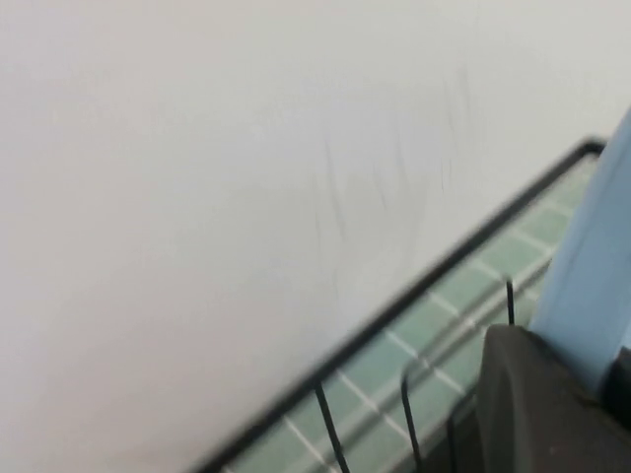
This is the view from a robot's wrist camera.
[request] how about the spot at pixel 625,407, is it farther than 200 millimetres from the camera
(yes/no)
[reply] No.
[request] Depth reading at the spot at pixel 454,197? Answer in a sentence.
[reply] Looking through the camera, the spot at pixel 454,197 is about 478 millimetres away.
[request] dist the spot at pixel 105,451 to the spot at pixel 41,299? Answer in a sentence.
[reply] Taking depth into account, the spot at pixel 105,451 and the spot at pixel 41,299 are 117 millimetres apart.
